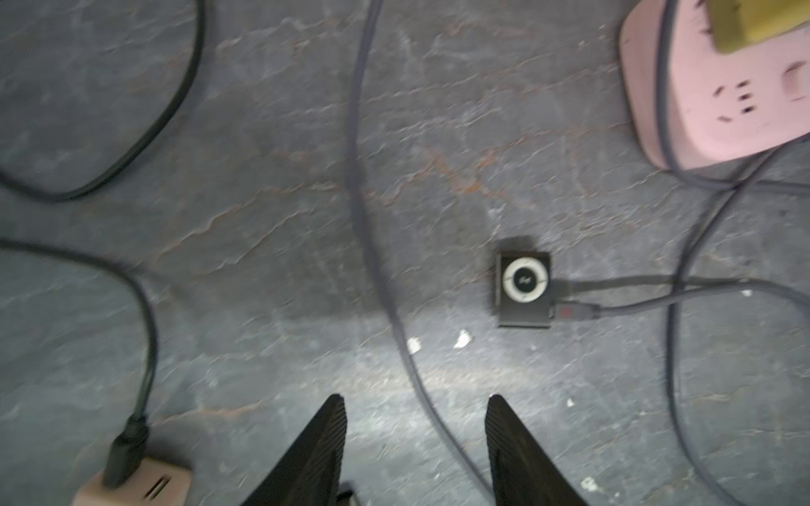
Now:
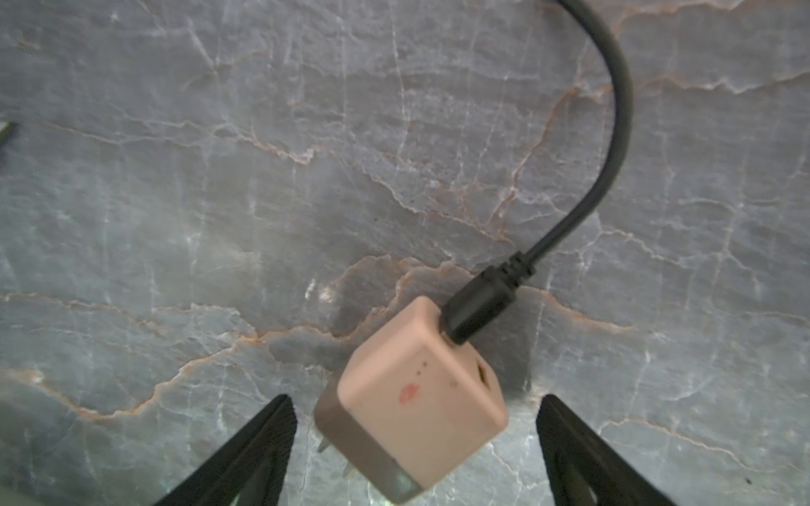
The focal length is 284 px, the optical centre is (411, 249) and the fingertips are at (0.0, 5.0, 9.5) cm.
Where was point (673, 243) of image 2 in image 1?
[251, 347]
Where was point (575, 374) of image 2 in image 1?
[247, 442]
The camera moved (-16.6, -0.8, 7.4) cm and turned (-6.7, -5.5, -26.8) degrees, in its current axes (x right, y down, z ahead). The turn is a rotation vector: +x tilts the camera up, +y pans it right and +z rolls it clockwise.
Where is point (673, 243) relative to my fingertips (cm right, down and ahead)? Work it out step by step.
Same point in image 1: (251, 347)
Lens distortion: small
Without the rotation = (251, 347) rotated by (6.7, 5.5, 26.8) degrees = (269, 238)
Shift in x = 269 − 673 = -404 px
Pixels from centre = 269 − 411 = -142 px
Depth = (focal length × move right − pixels from centre × move ahead) / shift = (284 × (-16.6) − (-142) × 7.4) / (-404) = (-4714.4 − (-1050.8)) / (-404) = -3663.6 / (-404) = 9.1 cm
Right of the camera = (x − centre x) × depth / focal length = (673 − 411) × 9.1 / 284 = 8.4 cm
Down from the camera = (y − centre y) × depth / focal length = (243 − 249) × 9.1 / 284 = -0.2 cm
Offset = (right, down, depth) − fingertips = (8.4, -0.2, 9.1) − (0.0, 5.0, 9.5) = (8.4, -5.2, -0.4) cm
If I closed now, would that point be between the fingertips? no
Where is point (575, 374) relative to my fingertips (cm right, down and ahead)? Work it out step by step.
Same point in image 1: (247, 442)
Lens distortion: small
Without the rotation = (247, 442) rotated by (6.7, 5.5, 26.8) degrees = (234, 312)
Shift in x = 234 − 575 = -341 px
Pixels from centre = 234 − 411 = -177 px
Depth = (focal length × move right − pixels from centre × move ahead) / shift = (284 × (-16.6) − (-177) × 7.4) / (-341) = (-4714.4 − (-1309.8)) / (-341) = -3404.6 / (-341) = 10.0 cm
Right of the camera ≈ 5.7 cm
Down from the camera ≈ 4.1 cm
Offset = (right, down, depth) − fingertips = (5.7, 4.1, 10.0) − (0.0, 5.0, 9.5) = (5.7, -0.9, 0.5) cm
If I closed now, would that point be between the fingertips? no
